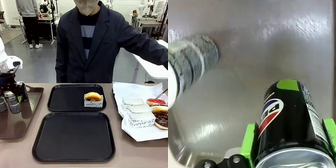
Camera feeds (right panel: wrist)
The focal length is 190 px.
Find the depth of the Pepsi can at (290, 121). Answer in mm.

122 millimeters

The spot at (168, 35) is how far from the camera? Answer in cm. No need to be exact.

26 centimeters

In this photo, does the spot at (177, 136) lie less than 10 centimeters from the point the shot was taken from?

No

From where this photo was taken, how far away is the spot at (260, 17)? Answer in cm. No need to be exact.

23 centimeters

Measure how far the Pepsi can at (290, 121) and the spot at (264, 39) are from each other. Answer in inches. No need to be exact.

6 inches

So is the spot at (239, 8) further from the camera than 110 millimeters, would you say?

Yes

